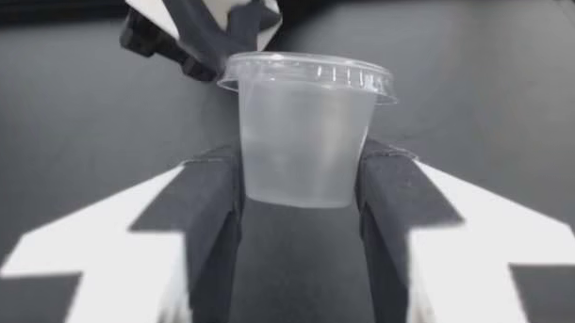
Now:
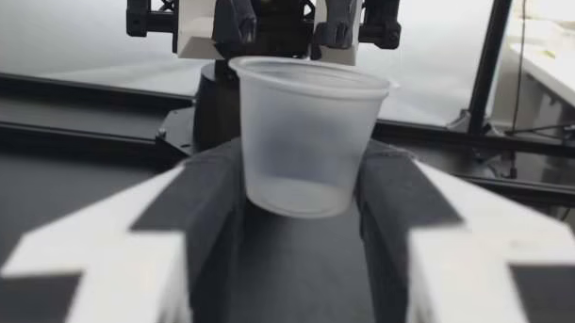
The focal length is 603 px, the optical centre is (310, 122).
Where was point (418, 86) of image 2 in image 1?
out of view
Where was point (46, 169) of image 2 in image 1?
[24, 38]
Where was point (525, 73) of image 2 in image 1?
out of view
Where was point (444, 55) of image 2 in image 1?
out of view
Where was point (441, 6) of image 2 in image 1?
out of view
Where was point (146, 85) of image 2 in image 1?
out of view
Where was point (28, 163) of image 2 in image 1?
[4, 35]
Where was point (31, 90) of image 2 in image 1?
out of view
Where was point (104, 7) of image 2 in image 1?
out of view
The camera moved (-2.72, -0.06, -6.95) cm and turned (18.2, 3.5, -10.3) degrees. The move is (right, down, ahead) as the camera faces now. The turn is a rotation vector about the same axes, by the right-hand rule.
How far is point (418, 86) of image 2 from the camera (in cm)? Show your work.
Same point in image 1: out of view, so can't triangulate
Depth by eye ≈ 91.9 cm
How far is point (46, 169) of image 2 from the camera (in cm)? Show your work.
Same point in image 1: (24, 38)
Lens distortion: small
Without the rotation = (24, 38) rotated by (-18.2, -3.5, 10.3) degrees = (-17, 176)
Shift in x = -17 − 46 = -63 px
Pixels from centre = -17 − 310 = -327 px
Depth = (focal length × move right − pixels from centre × move ahead) ÷ shift = (603 × (-2.72) − (-327) × (-6.95)) ÷ (-63) = (-1640.16 − 2272.65) ÷ (-63) = -3912.81 ÷ (-63) = 62.1 cm
